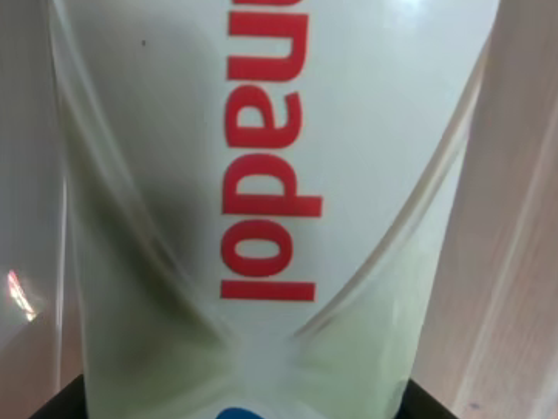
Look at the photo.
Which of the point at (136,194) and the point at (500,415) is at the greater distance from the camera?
I'd go with the point at (500,415).
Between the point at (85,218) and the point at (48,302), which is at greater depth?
I'd go with the point at (48,302).
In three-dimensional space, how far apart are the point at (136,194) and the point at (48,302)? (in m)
Looks like 0.199 metres.
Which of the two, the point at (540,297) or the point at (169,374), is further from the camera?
The point at (540,297) is farther.
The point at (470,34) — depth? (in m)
0.063 metres, roughly.
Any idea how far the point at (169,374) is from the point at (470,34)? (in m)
0.059 metres
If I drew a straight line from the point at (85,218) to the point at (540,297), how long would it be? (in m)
0.189 metres or so.
